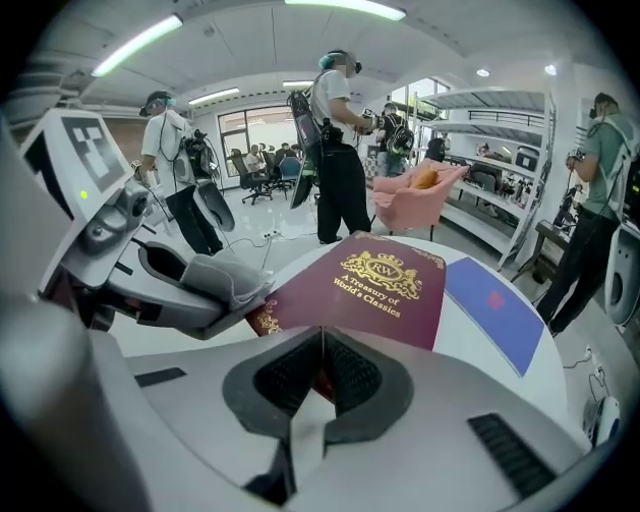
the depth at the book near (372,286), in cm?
Estimated at 16.2 cm.
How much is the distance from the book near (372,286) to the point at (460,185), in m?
~2.371 m
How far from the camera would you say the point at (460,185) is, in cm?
Around 145.5 cm.
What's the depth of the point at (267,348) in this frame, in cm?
Depth: 7.5 cm.
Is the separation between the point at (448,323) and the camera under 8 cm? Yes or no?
no
